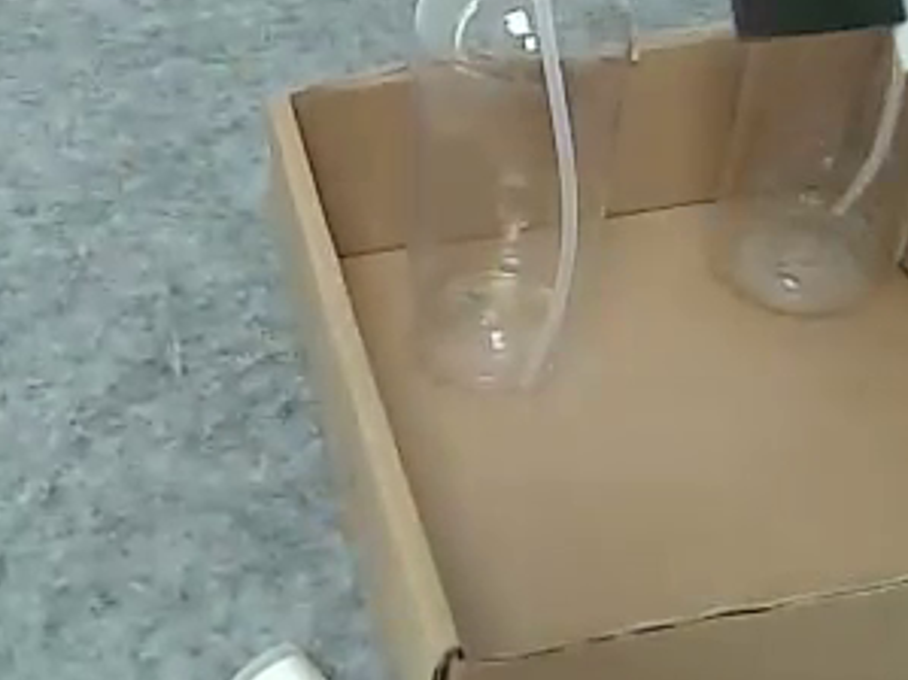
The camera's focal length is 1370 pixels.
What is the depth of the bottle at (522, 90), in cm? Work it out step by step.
Physical size ~ 4.2 cm
Endpoints: (414, 88), (620, 92)
Apparent size = sqrt((620 - 414)**2 + (92 - 88)**2) = 206 px
Depth = focal length * physical size / apparent size = 1370 * 4.2 / 206 = 27.9 cm
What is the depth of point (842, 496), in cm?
31.3
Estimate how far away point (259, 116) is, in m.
0.410
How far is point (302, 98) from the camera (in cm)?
32.7
